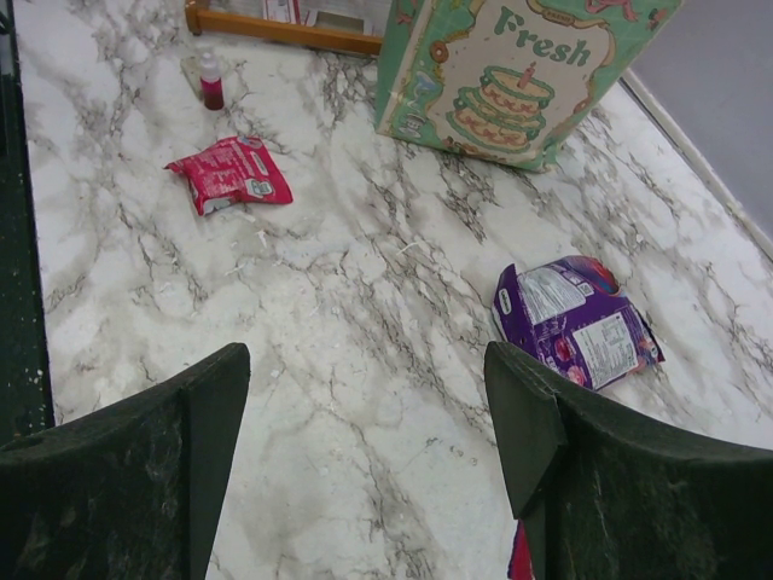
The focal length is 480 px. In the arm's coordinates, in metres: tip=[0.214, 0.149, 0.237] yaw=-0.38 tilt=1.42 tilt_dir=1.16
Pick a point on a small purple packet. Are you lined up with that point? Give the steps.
Small purple packet: at (564, 311)
Where the gripper would land if lowered vertically: (319, 475)
Error right in the image ≈ 0.190 m
Error up in the image ≈ 0.122 m
Image right, in the arm's axes = (cos(yaw), sin(yaw)) = (cos(-0.38), sin(-0.38)) = (0.929, -0.371)
Image up, in the arm's axes = (-sin(yaw), cos(yaw)) = (0.371, 0.929)
Move = error right · image right + error up · image up = 0.190 · (0.929, -0.371) + 0.122 · (0.371, 0.929) = (0.222, 0.043) m
New position = tip + move = (0.214, 0.149) + (0.222, 0.043) = (0.436, 0.192) m
Length of the move = √(0.222² + 0.043²) = 0.226 m
Lined up (within 0.02 m)? 0.226 ≥ 0.02, so no
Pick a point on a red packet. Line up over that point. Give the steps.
Red packet: at (234, 172)
Where the gripper would land if lowered vertically: (319, 475)
Error right in the image ≈ -0.093 m
Error up in the image ≈ 0.257 m
Image right, in the arm's axes = (cos(yaw), sin(yaw)) = (cos(-0.38), sin(-0.38)) = (0.929, -0.371)
Image up, in the arm's axes = (-sin(yaw), cos(yaw)) = (0.371, 0.929)
Move = error right · image right + error up · image up = -0.093 · (0.929, -0.371) + 0.257 · (0.371, 0.929) = (0.009, 0.273) m
New position = tip + move = (0.214, 0.149) + (0.009, 0.273) = (0.223, 0.422) m
Length of the move = √(0.009² + 0.273²) = 0.273 m
Lined up before moving (within 0.02 m)? 0.273 ≥ 0.02, so no
